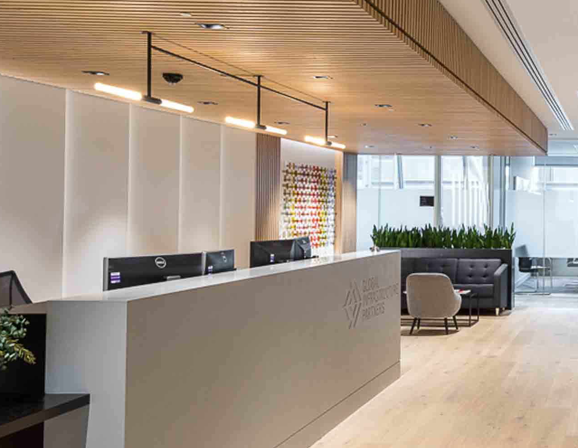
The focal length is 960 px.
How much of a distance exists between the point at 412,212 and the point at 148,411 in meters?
12.7

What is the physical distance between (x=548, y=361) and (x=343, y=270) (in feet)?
11.3

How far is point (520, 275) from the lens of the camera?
16547 mm

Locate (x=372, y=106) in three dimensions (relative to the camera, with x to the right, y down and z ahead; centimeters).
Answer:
(71, -100, 816)

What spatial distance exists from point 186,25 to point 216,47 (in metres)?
0.66

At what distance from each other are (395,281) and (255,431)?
11.0 ft

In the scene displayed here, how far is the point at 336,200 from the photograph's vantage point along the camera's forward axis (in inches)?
562

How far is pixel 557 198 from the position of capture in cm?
1585

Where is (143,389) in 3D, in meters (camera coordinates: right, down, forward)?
(-0.56, 0.64, 3.75)

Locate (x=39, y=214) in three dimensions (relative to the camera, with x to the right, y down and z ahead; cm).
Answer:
(-194, -8, 766)

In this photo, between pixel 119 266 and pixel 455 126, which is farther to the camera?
pixel 455 126

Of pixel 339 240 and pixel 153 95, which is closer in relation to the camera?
pixel 153 95

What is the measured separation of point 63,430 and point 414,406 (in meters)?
3.81

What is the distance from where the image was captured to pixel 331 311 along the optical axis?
20.4 ft

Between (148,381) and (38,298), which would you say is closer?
(148,381)

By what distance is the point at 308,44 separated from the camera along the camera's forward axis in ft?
17.8

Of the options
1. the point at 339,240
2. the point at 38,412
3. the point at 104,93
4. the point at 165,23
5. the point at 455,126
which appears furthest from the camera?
the point at 339,240

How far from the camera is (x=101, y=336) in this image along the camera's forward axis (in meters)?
3.65

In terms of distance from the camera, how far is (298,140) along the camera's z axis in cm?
1028

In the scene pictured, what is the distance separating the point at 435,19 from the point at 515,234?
10354mm

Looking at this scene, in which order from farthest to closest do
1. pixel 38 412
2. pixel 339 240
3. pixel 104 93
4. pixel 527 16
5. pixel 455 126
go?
pixel 339 240
pixel 455 126
pixel 104 93
pixel 527 16
pixel 38 412

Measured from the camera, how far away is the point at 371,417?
6604 mm

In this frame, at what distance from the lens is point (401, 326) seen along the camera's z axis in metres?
11.3
